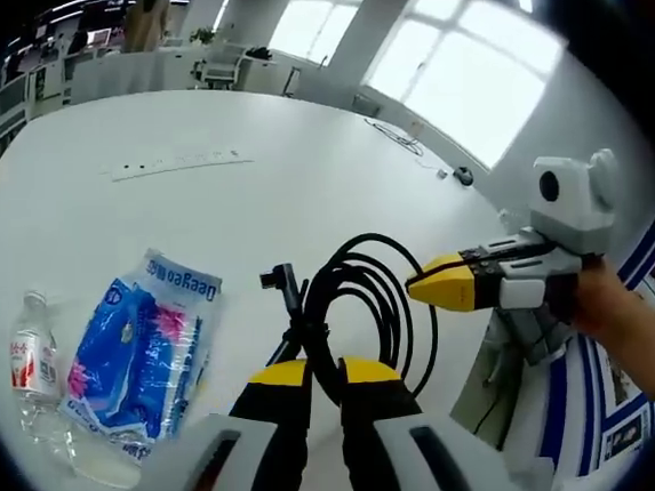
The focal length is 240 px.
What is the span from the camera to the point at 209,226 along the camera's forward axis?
303mm

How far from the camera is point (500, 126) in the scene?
156.2 cm

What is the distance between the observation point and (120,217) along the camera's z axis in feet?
0.787

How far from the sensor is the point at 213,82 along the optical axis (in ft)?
7.617

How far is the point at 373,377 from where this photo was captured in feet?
0.265

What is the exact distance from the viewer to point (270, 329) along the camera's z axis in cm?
24.4

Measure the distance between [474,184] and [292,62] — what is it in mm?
3048

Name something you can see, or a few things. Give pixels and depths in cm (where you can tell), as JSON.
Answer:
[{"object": "white strip", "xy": [176, 163], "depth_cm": 36.3}, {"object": "coiled black cable", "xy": [356, 312]}, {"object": "blue packet", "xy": [145, 355], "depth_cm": 14.5}, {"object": "white table", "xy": [182, 209], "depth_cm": 30.1}, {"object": "clear bottle", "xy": [36, 369]}]

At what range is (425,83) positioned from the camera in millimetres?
1909

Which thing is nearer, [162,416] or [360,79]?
[162,416]

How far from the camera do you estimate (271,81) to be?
8.890ft

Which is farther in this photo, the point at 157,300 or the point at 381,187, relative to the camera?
the point at 381,187

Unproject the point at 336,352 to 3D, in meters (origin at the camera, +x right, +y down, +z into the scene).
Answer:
(0.011, 0.122, 0.257)

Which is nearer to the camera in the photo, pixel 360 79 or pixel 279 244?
pixel 279 244

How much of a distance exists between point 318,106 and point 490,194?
66.99 inches

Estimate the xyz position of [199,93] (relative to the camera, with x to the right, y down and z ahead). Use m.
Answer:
(-0.487, -0.590, 0.690)

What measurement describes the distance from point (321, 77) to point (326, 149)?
8.953 ft

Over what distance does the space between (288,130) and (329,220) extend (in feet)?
1.353
